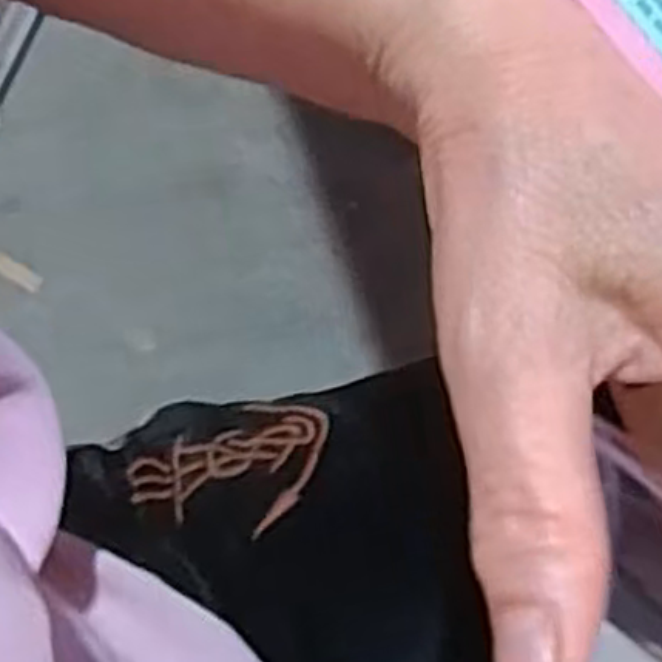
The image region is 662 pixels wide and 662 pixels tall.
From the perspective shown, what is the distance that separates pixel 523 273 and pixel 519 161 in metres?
0.02

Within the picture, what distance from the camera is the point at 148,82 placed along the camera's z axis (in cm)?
129.0

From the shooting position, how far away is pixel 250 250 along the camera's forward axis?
1161 millimetres

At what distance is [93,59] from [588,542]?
1.23 meters

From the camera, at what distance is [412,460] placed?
44.3 centimetres

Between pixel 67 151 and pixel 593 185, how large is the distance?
1.14 metres

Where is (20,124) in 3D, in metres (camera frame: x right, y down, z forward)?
(-0.334, -0.229, 1.273)

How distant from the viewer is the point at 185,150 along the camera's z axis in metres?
1.24

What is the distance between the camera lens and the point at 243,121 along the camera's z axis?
125.2 cm

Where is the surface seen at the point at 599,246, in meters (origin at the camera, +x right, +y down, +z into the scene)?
(0.045, -0.014, 0.177)

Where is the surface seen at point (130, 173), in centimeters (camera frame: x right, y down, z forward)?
(-21.2, -17.2, 123.6)

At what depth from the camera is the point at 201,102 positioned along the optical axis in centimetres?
127.1

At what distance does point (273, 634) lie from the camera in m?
0.43

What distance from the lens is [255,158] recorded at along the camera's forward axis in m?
1.23

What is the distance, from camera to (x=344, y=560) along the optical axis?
1.439 feet

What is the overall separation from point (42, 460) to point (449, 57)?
186 mm

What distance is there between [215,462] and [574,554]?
27.3 cm
